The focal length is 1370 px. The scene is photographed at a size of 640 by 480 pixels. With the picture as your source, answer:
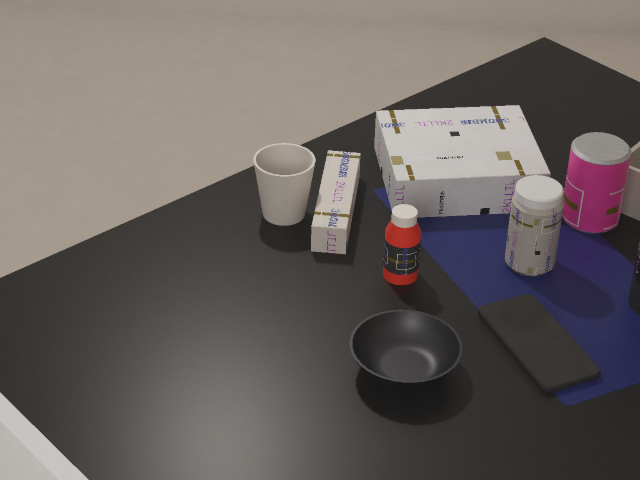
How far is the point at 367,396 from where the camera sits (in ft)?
4.846

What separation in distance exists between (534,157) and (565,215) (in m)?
0.087

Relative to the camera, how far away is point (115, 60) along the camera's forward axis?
384.9cm

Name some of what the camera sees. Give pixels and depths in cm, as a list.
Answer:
- box (456, 158): 176.1 cm
- can (596, 182): 168.5 cm

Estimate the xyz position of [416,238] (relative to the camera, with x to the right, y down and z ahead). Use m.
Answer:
(0.113, -0.002, 1.606)

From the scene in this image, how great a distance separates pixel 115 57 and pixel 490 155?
227.8 cm

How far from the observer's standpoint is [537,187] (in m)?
1.612

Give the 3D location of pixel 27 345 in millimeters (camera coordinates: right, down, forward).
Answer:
(-328, 118, 1533)

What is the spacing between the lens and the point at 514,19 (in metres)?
4.043

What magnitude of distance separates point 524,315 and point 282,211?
1.105 feet

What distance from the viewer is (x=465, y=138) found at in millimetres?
1801

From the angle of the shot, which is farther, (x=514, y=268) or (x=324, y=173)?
(x=324, y=173)

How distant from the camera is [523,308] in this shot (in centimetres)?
159.3

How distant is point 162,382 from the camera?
1488 mm

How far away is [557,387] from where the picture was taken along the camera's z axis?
4.873ft

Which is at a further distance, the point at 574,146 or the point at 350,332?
the point at 574,146

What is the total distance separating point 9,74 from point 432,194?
230.3cm
